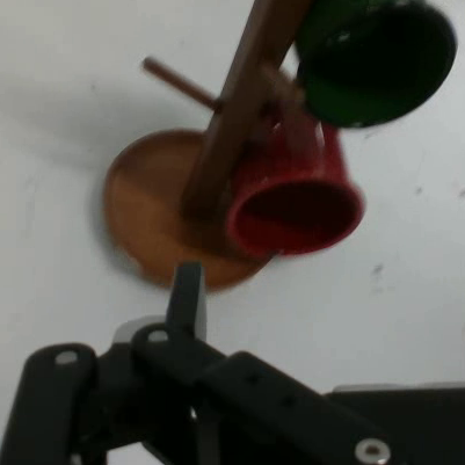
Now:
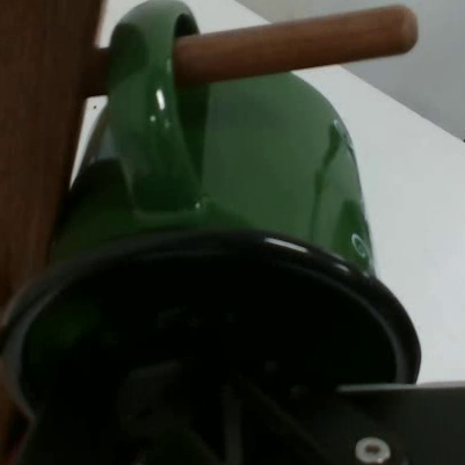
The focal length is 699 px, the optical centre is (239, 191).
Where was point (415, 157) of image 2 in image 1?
out of view
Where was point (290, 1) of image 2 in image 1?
out of view
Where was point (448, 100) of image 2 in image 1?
out of view
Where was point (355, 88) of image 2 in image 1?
out of view
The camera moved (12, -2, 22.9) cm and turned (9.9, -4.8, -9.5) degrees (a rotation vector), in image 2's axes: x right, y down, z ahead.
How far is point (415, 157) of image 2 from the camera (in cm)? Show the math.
Same point in image 1: out of view, so can't triangulate
Depth by eye ≈ 53.9 cm
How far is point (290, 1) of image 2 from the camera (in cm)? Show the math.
Same point in image 1: out of view, so can't triangulate
Depth by eye ≈ 108.3 cm
